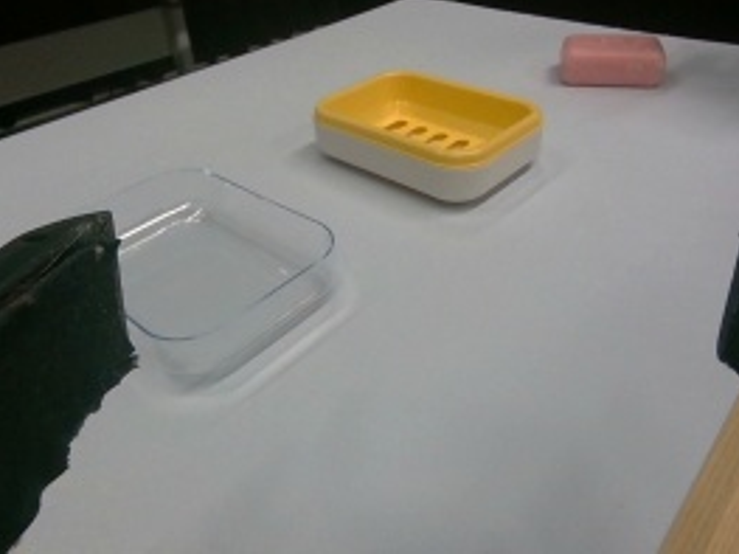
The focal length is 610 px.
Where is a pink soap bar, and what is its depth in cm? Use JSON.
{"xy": [602, 57], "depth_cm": 47.7}
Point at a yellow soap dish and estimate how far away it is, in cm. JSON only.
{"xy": [445, 125], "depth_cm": 41.4}
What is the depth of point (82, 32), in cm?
176.7
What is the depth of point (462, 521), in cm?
19.5
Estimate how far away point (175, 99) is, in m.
0.520
